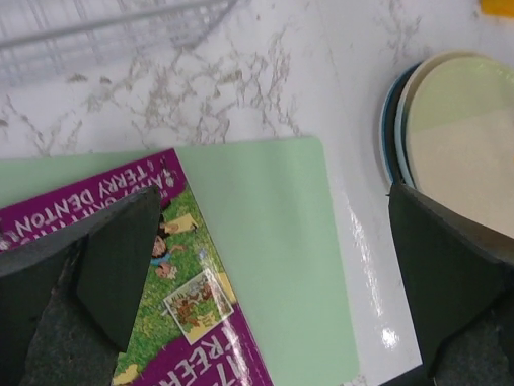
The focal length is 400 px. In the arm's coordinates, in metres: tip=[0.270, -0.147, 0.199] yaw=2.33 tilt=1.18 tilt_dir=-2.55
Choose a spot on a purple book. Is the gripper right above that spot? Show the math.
Purple book: pixel (192, 339)
Where the gripper would land: (192, 225)
Error right in the image ~ 0.003 m
Error up in the image ~ -0.079 m
Image right, in the arm's axes = (cos(yaw), sin(yaw)) = (cos(2.33), sin(2.33)) = (-0.688, 0.725)
Image up, in the arm's axes = (-sin(yaw), cos(yaw)) = (-0.725, -0.688)
Move = error right * image right + error up * image up = 0.003 * (-0.688, 0.725) + (-0.079) * (-0.725, -0.688) = (0.055, 0.057) m
New position = tip + move = (0.270, -0.147) + (0.055, 0.057) = (0.325, -0.090) m
Distance to move = sqrt(0.055**2 + 0.057**2) = 0.079 m
Lined up (within 0.02 m)? 0.079 >= 0.02, so no
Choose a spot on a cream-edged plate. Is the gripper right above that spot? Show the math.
Cream-edged plate: pixel (489, 148)
Where the gripper would land: (192, 225)
Error right in the image ~ 0.296 m
Error up in the image ~ 0.082 m
Image right, in the arm's axes = (cos(yaw), sin(yaw)) = (cos(2.33), sin(2.33)) = (-0.688, 0.725)
Image up, in the arm's axes = (-sin(yaw), cos(yaw)) = (-0.725, -0.688)
Move = error right * image right + error up * image up = 0.296 * (-0.688, 0.725) + 0.082 * (-0.725, -0.688) = (-0.263, 0.158) m
New position = tip + move = (0.270, -0.147) + (-0.263, 0.158) = (0.007, 0.011) m
Distance to move = sqrt((-0.263)**2 + 0.158**2) = 0.307 m
Lined up (within 0.02 m)? 0.307 >= 0.02, so no
